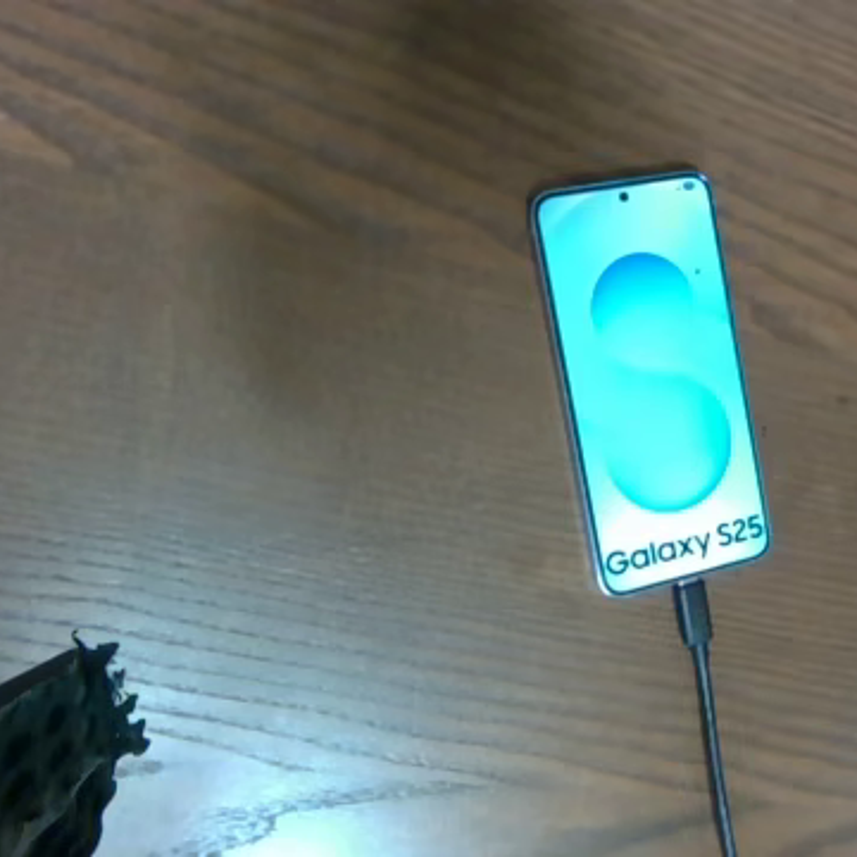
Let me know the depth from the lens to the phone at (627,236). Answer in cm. About 27.4 centimeters.
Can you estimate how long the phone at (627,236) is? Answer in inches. About 5.8 inches.
